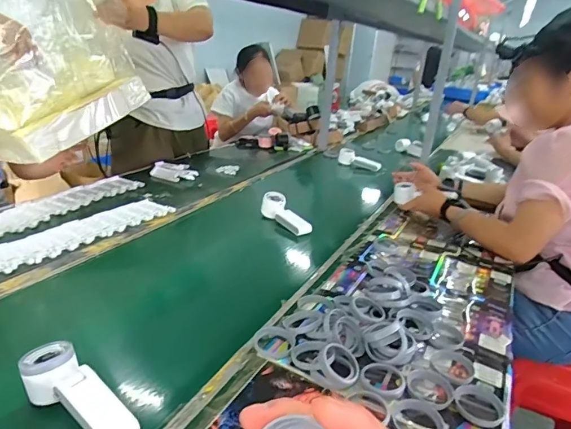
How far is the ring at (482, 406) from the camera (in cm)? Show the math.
Edges: (456, 406), (504, 406)
Actual size ≈ 6.0 cm
Size in the image = 504 − 456 = 48 px
Focal length ≈ 430 px
Distance = focal length × actual size ÷ size in the image = 430 × 6.0 ÷ 48 = 53.8 cm
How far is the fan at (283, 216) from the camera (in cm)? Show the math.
Edges: (262, 198), (312, 229)
Actual size ≈ 14.5 cm
Size in the image = √((312 − 262)² + (229 − 198)²) = 59 px
Distance = focal length × actual size ÷ size in the image = 430 × 14.5 ÷ 59 = 105.7 cm
